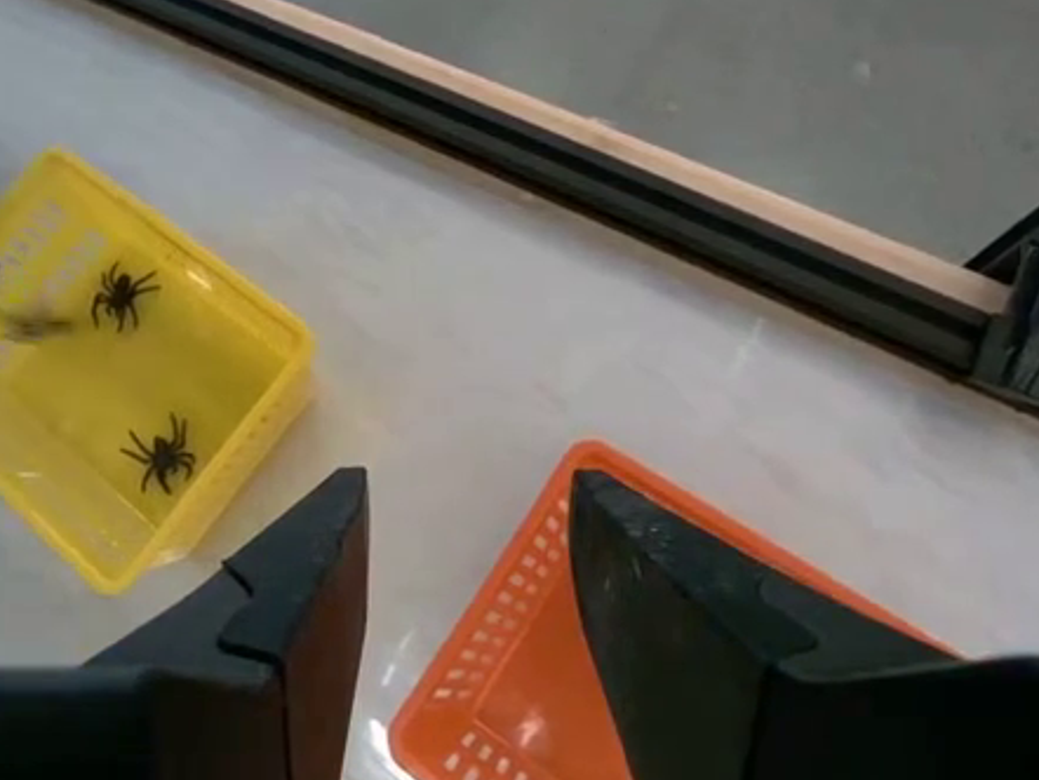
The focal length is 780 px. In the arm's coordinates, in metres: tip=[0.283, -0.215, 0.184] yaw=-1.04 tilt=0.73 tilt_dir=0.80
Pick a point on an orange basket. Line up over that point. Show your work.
Orange basket: pixel (504, 731)
Where the gripper would land: (562, 605)
Error right in the image ≈ -0.023 m
Error up in the image ≈ -0.042 m
Image right, in the arm's axes = (cos(yaw), sin(yaw)) = (cos(-1.04), sin(-1.04)) = (0.506, -0.862)
Image up, in the arm's axes = (-sin(yaw), cos(yaw)) = (0.862, 0.506)
Move = error right × image right + error up × image up = -0.023 × (0.506, -0.862) + (-0.042) × (0.862, 0.506) = (-0.048, -0.001) m
Goal = tip + move = (0.283, -0.215) + (-0.048, -0.001) = (0.235, -0.216) m
Length of the move = √((-0.048)² + (-0.001)²) = 0.048 m
Lined up before moving (within 0.02 m)? 0.048 ≥ 0.02, so no
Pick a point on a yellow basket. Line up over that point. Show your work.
Yellow basket: pixel (38, 407)
Where the gripper would land: (562, 605)
Error right in the image ≈ -0.221 m
Error up in the image ≈ 0.086 m
Image right, in the arm's axes = (cos(yaw), sin(yaw)) = (cos(-1.04), sin(-1.04)) = (0.506, -0.862)
Image up, in the arm's axes = (-sin(yaw), cos(yaw)) = (0.862, 0.506)
Move = error right × image right + error up × image up = -0.221 × (0.506, -0.862) + 0.086 × (0.862, 0.506) = (-0.038, 0.234) m
Goal = tip + move = (0.283, -0.215) + (-0.038, 0.234) = (0.245, 0.019) m
Length of the move = √((-0.038)² + 0.234²) = 0.237 m
Lined up before moving (within 0.02 m)? 0.237 ≥ 0.02, so no
